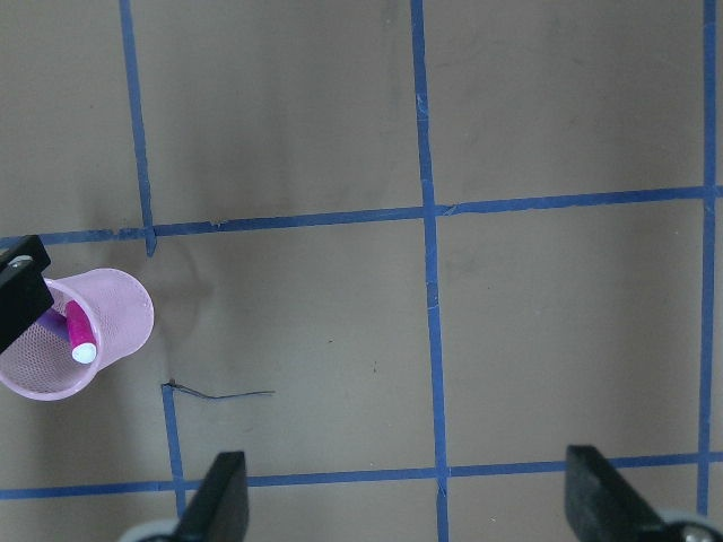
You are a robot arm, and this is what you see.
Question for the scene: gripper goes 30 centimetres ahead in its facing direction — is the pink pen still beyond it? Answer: No.
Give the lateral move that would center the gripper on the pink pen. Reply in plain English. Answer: For the pink pen: 21.3 centimetres left.
